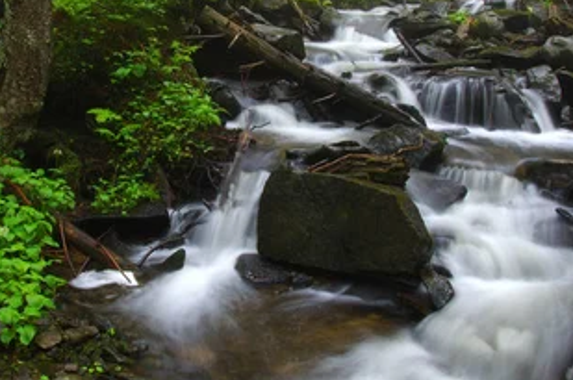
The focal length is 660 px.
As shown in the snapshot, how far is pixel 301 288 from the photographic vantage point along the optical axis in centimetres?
611

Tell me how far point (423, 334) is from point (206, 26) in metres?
5.02

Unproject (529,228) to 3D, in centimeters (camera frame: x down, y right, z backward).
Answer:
(39, 256, -729)

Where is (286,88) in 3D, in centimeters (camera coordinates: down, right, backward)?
(-149, -1, -950)

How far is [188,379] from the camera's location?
487cm

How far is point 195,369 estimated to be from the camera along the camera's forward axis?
501 centimetres

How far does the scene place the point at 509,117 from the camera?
9925mm

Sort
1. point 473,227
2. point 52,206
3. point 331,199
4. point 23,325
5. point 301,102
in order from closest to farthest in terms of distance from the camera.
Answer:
point 23,325 → point 52,206 → point 331,199 → point 473,227 → point 301,102

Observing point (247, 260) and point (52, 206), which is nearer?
point (52, 206)

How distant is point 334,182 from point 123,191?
6.50ft

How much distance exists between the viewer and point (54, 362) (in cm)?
417

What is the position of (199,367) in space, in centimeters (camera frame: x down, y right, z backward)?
(132, -66, -505)

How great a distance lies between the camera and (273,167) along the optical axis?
24.5 feet

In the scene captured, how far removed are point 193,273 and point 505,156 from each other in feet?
15.3

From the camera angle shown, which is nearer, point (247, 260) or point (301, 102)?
point (247, 260)

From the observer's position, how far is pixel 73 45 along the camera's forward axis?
6.48m

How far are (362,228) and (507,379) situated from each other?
1633 millimetres

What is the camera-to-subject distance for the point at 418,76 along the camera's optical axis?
10.9m

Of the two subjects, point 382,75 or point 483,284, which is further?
point 382,75

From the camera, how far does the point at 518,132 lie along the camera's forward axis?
32.1 feet

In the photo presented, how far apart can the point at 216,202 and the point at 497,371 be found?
10.1ft

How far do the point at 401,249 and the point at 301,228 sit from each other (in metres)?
0.92

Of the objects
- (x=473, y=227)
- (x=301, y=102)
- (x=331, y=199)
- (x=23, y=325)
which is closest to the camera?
(x=23, y=325)
